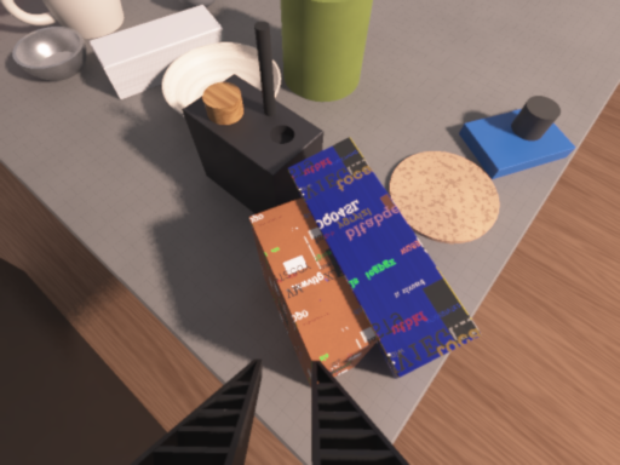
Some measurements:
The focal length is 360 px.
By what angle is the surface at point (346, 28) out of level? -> ~90°.
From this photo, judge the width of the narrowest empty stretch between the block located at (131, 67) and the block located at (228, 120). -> ~10.9 centimetres.
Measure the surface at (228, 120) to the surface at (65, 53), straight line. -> ~26.4 centimetres.
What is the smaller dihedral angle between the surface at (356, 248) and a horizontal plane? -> ~14°.
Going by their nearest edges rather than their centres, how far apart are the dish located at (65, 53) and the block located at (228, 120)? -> ~17.8 centimetres.
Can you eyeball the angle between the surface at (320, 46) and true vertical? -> ~0°.
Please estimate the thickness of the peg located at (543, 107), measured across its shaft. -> ~2.8 centimetres.
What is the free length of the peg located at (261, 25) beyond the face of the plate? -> ~5.9 centimetres.
